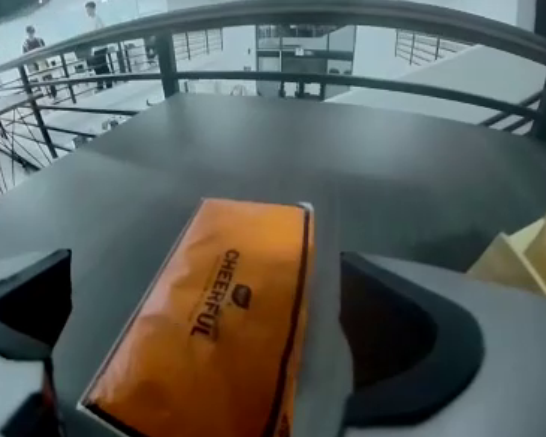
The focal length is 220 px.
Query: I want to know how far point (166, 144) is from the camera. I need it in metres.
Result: 0.396 m
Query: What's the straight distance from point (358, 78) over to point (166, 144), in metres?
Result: 0.618 m
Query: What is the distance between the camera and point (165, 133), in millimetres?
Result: 429 mm
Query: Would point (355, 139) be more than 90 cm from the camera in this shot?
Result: no
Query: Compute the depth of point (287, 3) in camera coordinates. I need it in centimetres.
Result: 48.1 cm
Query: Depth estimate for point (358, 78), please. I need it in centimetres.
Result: 64.1 cm
